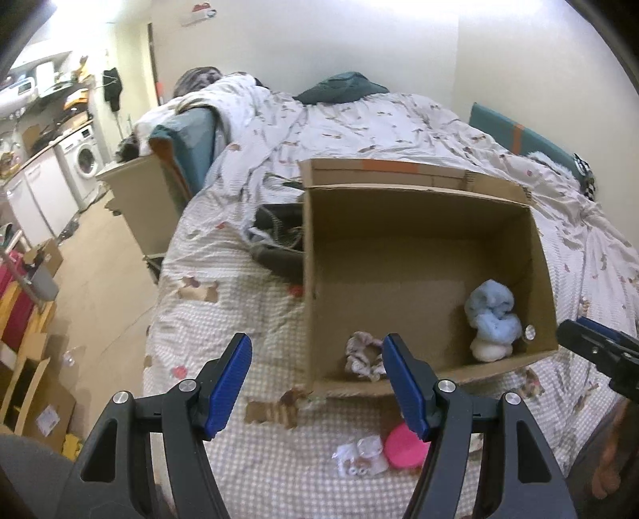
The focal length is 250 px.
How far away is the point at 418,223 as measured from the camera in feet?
0.91

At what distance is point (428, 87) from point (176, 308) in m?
1.88

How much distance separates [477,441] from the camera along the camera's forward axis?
0.556 ft

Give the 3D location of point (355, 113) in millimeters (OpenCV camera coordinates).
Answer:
(197, -797, 1052)

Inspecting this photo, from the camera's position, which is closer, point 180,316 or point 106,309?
point 180,316

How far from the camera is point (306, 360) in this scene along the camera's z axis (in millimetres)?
176

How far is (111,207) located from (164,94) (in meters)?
1.10

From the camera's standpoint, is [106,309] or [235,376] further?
[106,309]

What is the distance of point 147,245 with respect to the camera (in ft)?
2.74

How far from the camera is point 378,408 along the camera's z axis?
0.741 ft

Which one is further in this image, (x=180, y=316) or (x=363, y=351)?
(x=180, y=316)

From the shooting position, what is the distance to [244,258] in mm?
360

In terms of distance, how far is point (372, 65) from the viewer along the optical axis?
113.5 centimetres

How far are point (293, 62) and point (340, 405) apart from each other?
1.68 m

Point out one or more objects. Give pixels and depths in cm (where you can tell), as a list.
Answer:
- cluttered kitchen counter (43, 144)
- bed (359, 132): 89.0 cm
- washing machine (86, 161)

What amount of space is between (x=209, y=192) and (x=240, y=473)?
1.578ft

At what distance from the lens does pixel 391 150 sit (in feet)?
2.39

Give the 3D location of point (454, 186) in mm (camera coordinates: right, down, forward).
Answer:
(248, -153, 375)
